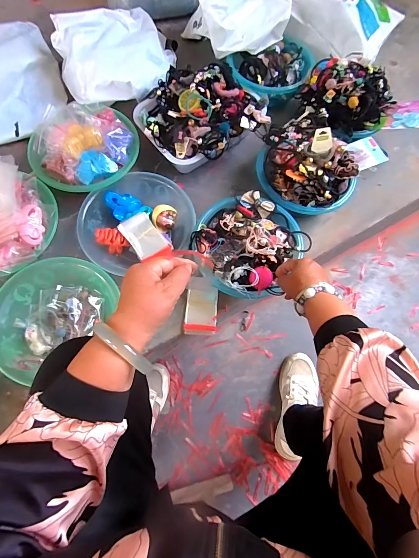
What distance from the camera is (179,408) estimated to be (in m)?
0.75

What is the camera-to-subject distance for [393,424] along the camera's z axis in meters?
0.27

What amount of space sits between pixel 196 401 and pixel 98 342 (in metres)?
0.52

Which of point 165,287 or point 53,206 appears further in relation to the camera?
point 53,206

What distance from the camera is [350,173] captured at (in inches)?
25.70

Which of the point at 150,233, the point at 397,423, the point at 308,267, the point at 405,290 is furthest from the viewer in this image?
the point at 405,290

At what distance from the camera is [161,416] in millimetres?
744

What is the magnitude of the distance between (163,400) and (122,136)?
61.9cm

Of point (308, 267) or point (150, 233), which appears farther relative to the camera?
point (150, 233)

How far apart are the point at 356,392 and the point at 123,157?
0.62 m

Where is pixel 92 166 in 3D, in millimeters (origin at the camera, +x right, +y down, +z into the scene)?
(-252, -243, 644)

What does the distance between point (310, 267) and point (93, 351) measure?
33.1cm

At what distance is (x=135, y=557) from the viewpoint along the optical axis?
0.715 ft

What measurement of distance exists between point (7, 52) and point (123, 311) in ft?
2.63

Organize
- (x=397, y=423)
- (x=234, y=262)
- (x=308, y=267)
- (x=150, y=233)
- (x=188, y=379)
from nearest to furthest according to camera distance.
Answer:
(x=397, y=423)
(x=308, y=267)
(x=234, y=262)
(x=150, y=233)
(x=188, y=379)

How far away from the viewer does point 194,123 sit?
25.79 inches

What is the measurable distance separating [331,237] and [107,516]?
0.68 meters

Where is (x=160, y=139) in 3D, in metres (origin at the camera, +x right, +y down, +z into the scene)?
(-0.111, -0.319, 0.684)

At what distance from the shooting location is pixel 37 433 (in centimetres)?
24.9

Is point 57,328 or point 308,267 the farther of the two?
point 57,328

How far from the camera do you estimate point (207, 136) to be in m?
0.66

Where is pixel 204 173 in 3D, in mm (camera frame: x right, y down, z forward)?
(-14, -267, 761)

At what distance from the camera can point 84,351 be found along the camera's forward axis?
30.3cm
